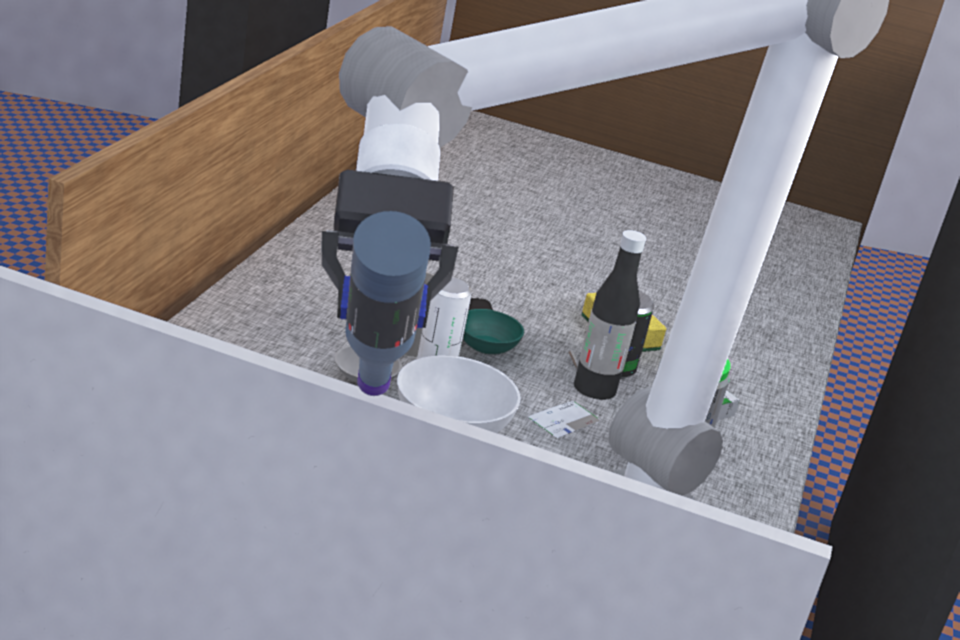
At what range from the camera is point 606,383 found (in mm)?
1848

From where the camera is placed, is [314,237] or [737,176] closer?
[737,176]

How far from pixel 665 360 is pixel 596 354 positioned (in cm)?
30.4

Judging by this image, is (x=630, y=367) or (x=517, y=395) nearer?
(x=517, y=395)

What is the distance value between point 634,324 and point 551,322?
0.749 feet

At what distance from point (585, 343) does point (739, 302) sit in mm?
393

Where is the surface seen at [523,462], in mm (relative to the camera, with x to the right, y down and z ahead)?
(40, 132, 1286)

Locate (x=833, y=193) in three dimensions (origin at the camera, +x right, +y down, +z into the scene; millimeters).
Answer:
(663, -237, 2604)

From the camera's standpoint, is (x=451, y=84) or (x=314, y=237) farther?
(x=314, y=237)

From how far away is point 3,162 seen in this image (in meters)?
3.699

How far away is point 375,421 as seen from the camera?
4.330 ft

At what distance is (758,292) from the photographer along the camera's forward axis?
2253mm

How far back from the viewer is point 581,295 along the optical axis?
2.126m

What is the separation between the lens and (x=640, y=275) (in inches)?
87.73

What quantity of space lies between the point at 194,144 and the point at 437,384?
45.4 centimetres

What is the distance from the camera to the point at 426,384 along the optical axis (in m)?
1.761

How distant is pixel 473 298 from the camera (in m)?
2.034
